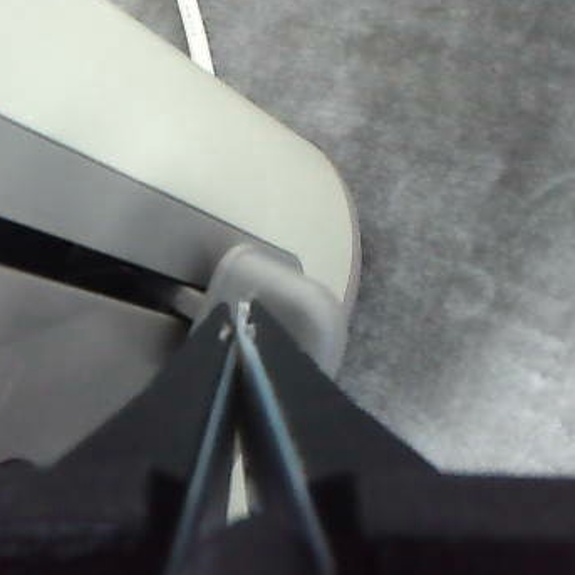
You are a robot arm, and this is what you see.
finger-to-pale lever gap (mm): 17
